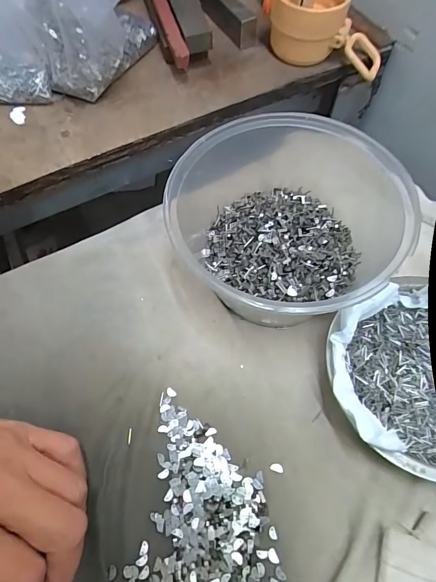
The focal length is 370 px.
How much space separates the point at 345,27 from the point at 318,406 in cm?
31.0

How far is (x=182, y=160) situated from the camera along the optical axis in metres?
0.23

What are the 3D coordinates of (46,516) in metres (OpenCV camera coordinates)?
(-0.076, 0.100, 0.162)

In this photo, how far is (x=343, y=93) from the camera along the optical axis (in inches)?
13.90

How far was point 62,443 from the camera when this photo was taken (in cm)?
19.9

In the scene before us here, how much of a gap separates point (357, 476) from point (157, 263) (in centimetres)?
18.8

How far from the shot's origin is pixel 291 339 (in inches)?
10.05

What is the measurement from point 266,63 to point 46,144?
0.21 meters

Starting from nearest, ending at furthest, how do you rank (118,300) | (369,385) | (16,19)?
(369,385), (118,300), (16,19)

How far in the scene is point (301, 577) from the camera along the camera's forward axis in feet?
0.62

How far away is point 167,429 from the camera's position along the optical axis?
223mm

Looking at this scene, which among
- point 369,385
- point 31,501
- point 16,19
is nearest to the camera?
point 31,501

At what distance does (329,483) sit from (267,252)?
0.14 meters

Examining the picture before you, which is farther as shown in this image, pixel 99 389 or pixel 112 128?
pixel 112 128

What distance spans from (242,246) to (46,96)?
21.4 cm

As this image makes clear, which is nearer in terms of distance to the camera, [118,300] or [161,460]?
[161,460]

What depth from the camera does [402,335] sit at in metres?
0.24

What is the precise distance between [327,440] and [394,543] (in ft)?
0.19

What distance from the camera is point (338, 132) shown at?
0.24 m

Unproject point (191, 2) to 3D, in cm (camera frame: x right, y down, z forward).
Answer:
(-2.3, -25.0, 31.8)

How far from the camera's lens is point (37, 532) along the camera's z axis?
159 mm

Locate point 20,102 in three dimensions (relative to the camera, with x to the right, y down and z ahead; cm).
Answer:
(-16.8, -16.0, 31.3)

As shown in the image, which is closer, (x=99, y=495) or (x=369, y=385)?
(x=99, y=495)
